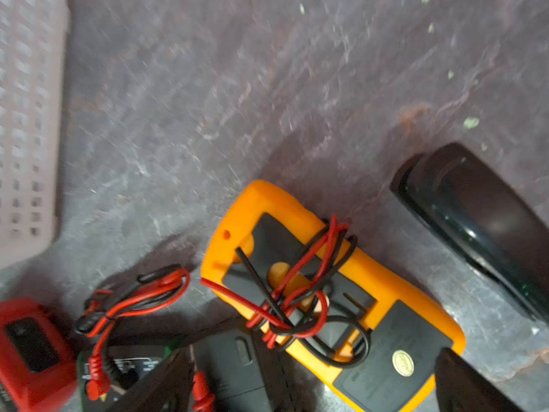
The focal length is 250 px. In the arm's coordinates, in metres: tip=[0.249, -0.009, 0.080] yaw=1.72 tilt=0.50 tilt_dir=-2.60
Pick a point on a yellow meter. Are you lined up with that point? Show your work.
Yellow meter: at (327, 297)
Spot straight below the gripper: (320, 336)
Offset right in the picture ≈ 0.002 m
Offset up in the picture ≈ 0.015 m
Picture right, in the arm's axes = (cos(yaw), sin(yaw)) = (cos(1.72), sin(1.72)) = (-0.149, 0.989)
Picture up, in the arm's axes = (-sin(yaw), cos(yaw)) = (-0.989, -0.149)
Move = offset right · picture right + offset up · picture up = 0.002 · (-0.149, 0.989) + 0.015 · (-0.989, -0.149) = (-0.015, 0.000) m
New position = tip + move = (0.249, -0.009) + (-0.015, 0.000) = (0.234, -0.009) m
Distance to move = √((-0.015)² + 0.000²) = 0.015 m
Lined up (within 0.02 m)? 0.015 < 0.02, so yes
